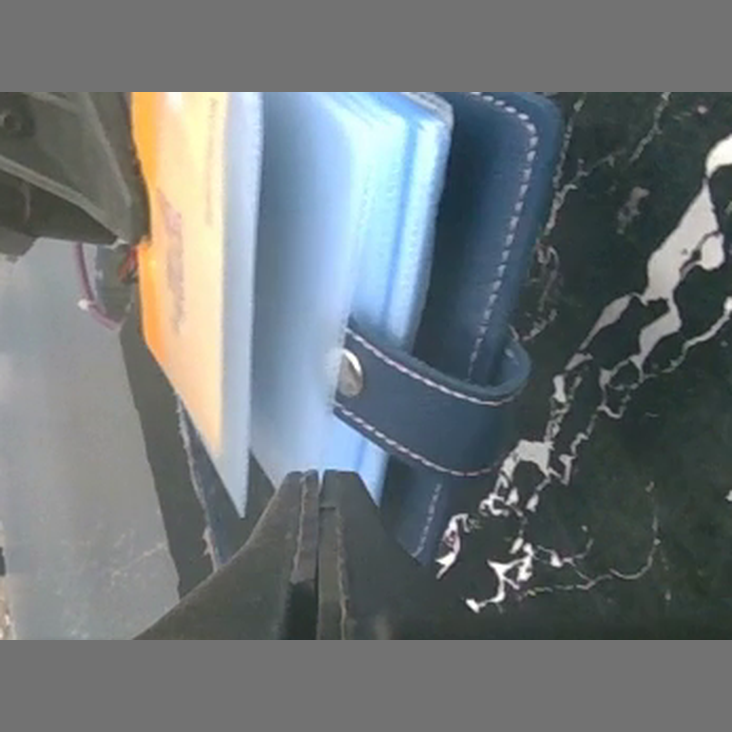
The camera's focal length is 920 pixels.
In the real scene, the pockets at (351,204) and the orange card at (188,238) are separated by 5.0cm, point to point.
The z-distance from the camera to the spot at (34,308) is 80.3cm.
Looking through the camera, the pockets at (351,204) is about 15.1cm away.
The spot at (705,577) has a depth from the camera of 21.8cm.
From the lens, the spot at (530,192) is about 14.5cm away.
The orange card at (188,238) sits 18.7cm from the camera.
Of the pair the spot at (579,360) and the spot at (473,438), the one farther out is the spot at (579,360).
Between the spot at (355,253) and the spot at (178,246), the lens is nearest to the spot at (355,253).
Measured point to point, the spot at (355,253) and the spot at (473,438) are 3.7cm apart.
